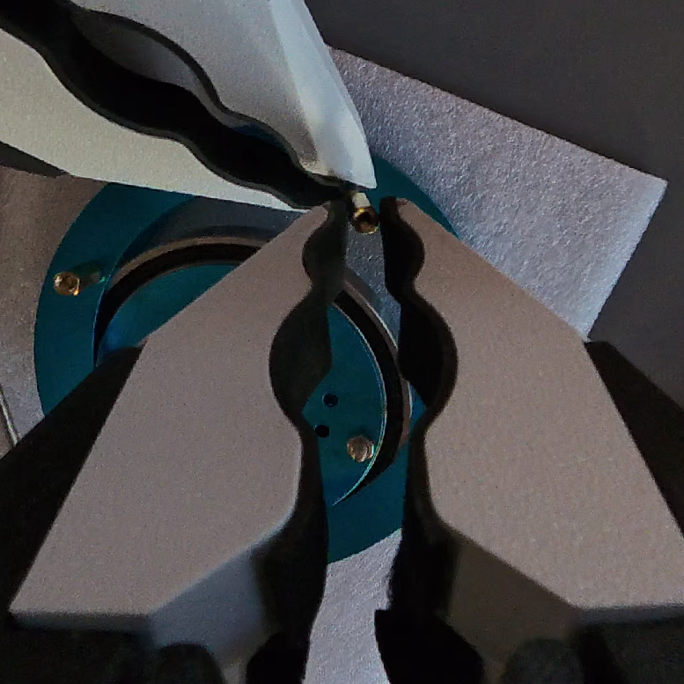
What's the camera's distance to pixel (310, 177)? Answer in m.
I'd say 0.164 meters.
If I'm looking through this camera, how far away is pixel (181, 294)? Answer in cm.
About 18.6 centimeters from the camera.
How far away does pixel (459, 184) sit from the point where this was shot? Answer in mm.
About 188 millimeters from the camera.
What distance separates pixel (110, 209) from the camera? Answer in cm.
Maybe 18.4 centimeters.
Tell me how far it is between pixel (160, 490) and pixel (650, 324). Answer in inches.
Roughly 6.5 inches in a straight line.
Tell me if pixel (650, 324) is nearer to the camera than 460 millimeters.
Yes.
